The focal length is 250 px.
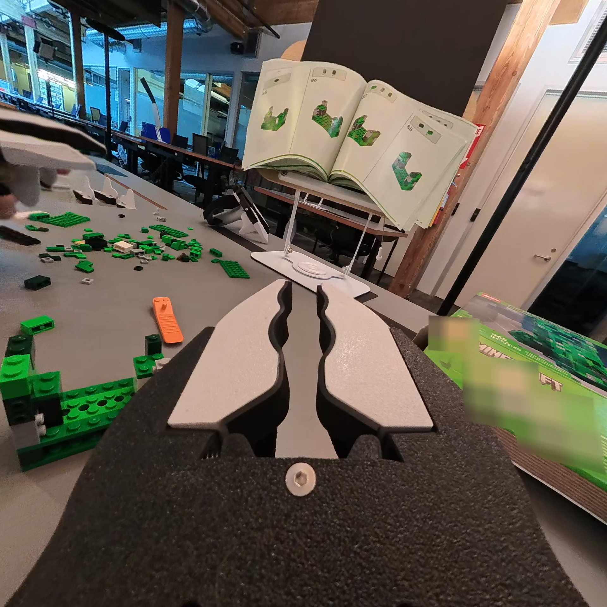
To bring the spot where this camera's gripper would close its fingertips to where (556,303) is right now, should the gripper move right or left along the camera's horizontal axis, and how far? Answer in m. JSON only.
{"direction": "right", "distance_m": 2.829}

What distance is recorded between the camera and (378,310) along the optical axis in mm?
451

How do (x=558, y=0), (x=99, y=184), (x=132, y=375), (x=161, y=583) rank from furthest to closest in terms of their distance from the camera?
(x=558, y=0) > (x=99, y=184) > (x=132, y=375) > (x=161, y=583)

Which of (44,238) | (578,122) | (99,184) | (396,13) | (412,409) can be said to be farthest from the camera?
(578,122)

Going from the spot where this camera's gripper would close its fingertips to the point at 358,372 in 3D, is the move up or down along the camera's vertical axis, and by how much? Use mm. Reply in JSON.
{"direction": "down", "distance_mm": 30}

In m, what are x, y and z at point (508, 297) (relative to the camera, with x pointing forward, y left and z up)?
(3.058, -2.462, 0.070)

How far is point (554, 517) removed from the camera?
18.3 cm

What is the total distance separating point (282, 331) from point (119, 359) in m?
0.171

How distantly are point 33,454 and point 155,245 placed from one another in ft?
1.177

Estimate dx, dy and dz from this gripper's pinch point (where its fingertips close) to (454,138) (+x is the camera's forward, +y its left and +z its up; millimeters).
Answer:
(271, -245, 258)

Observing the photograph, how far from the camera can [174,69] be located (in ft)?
13.634

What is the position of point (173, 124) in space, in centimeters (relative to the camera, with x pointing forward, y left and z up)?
(448.1, 228.4, 315.7)

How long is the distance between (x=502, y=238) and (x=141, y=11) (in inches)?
241.61

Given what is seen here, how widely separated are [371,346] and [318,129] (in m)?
0.418

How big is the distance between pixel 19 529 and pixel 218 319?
0.642 feet

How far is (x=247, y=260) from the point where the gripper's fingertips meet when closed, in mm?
371

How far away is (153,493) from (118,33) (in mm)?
5410

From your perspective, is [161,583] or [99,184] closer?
[161,583]

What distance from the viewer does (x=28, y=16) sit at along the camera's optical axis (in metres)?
4.601

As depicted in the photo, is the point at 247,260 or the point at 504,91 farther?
the point at 504,91

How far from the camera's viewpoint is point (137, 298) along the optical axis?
0.279 m

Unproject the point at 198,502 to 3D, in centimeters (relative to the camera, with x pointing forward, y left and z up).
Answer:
(4.6, 1.9, -3.6)

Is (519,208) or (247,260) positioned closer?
(247,260)

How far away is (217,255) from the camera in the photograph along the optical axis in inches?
18.08

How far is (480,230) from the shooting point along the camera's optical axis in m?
3.102

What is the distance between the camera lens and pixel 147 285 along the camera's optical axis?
0.310m

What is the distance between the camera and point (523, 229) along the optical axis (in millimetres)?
2854
